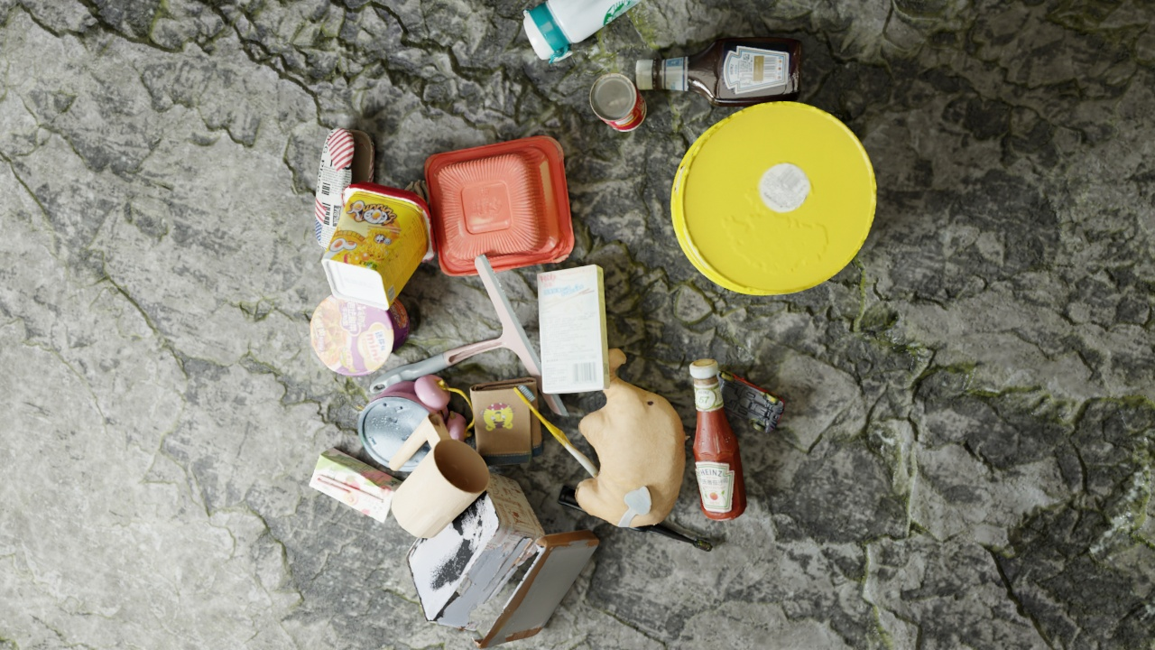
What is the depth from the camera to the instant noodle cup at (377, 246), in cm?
101.9
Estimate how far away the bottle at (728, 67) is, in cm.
99.7
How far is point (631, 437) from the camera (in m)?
1.02
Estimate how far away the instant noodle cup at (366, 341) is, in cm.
109.0
